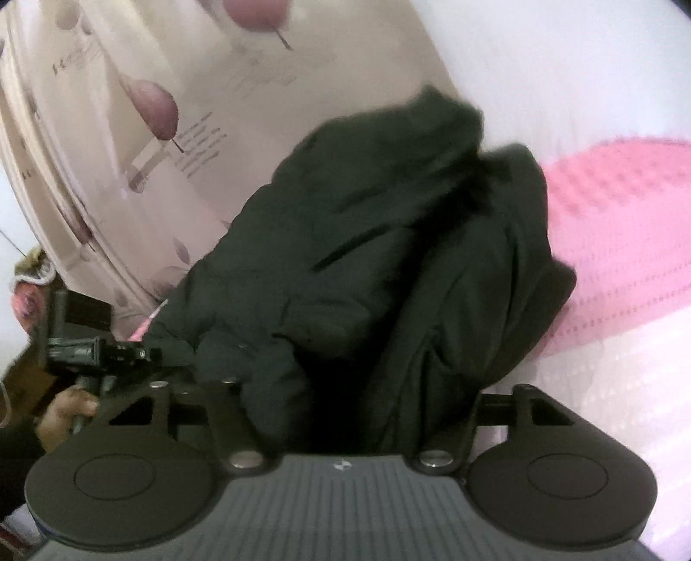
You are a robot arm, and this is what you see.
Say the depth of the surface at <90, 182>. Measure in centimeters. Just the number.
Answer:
61.6
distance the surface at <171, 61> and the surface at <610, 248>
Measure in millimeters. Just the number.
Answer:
659
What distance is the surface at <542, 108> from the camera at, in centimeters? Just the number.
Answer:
35.5
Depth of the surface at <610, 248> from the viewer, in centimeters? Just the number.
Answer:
19.2
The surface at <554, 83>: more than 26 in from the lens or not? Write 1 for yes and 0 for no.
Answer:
0
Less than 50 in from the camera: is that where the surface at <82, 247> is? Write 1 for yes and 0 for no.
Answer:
1
